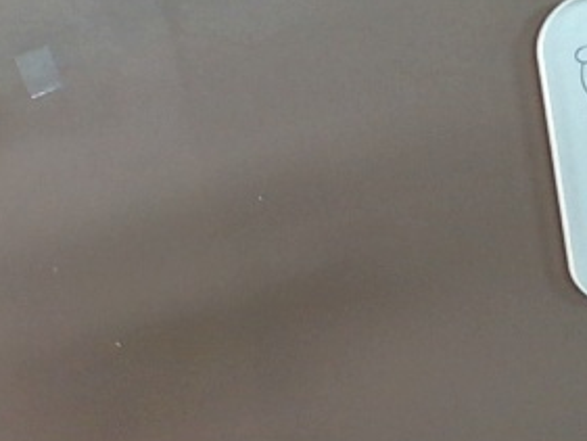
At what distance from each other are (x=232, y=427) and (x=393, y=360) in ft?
0.42

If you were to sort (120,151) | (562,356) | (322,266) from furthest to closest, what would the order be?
(562,356)
(322,266)
(120,151)

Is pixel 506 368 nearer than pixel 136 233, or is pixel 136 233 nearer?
pixel 136 233

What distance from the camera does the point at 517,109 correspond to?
597 mm

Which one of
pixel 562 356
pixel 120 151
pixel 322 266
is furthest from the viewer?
pixel 562 356

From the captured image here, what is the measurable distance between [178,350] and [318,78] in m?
0.22

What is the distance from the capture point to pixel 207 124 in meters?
0.56

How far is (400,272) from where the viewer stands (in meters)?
0.60

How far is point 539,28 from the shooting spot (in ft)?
1.94

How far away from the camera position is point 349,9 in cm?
56.7

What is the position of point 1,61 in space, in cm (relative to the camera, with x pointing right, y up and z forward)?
(-19.8, 10.8, 53.1)

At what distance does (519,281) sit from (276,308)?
0.18m

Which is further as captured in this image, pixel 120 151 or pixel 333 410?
pixel 333 410

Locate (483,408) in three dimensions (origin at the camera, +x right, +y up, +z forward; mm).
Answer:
(141, -143, 631)

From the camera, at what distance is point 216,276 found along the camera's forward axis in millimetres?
581

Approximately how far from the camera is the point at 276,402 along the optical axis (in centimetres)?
60.4

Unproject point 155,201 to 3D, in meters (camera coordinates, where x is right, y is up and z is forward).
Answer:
(-0.098, 0.013, 0.564)

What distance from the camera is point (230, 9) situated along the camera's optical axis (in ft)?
1.81

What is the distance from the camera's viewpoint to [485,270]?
2.012ft

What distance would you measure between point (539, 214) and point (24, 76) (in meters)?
0.38

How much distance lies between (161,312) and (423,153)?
8.50 inches

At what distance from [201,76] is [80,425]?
26.9 centimetres

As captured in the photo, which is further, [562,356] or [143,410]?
[562,356]
